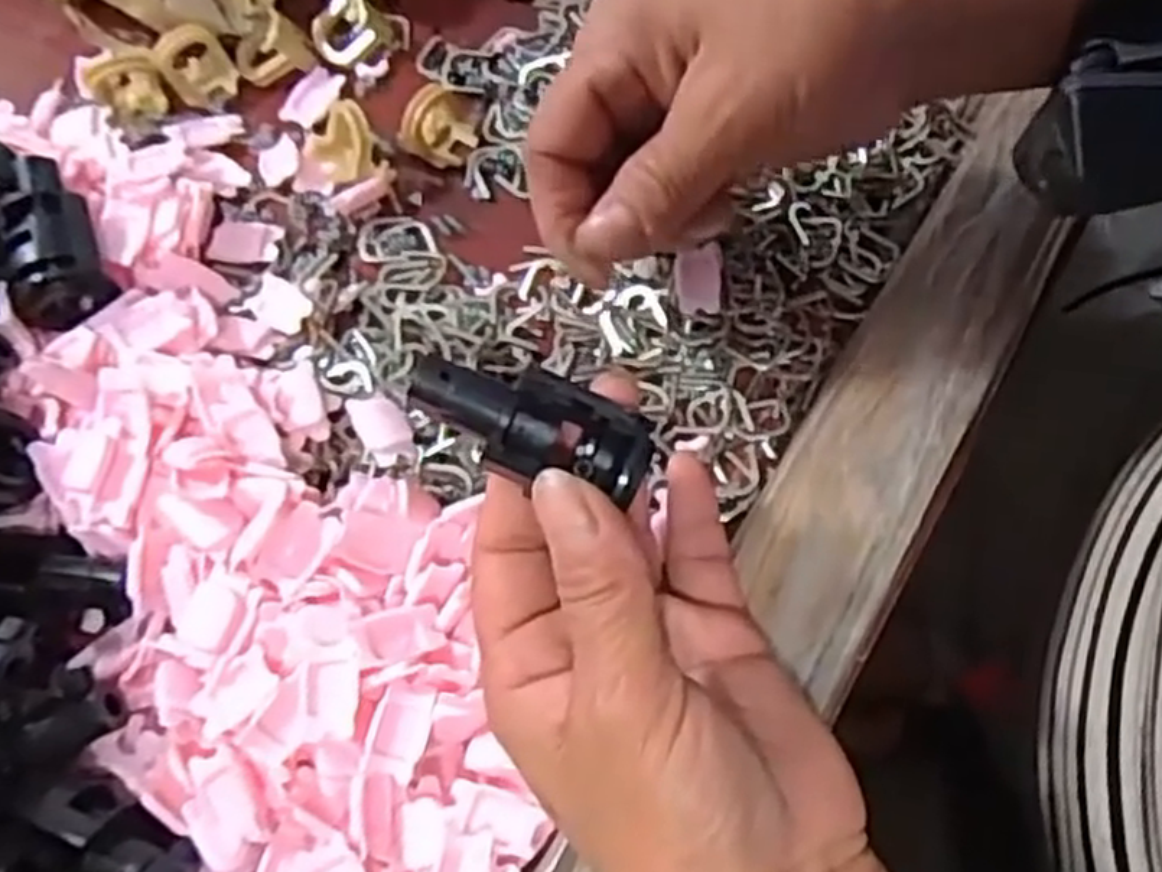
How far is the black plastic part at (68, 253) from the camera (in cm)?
30.4
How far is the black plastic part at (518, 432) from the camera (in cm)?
23.4
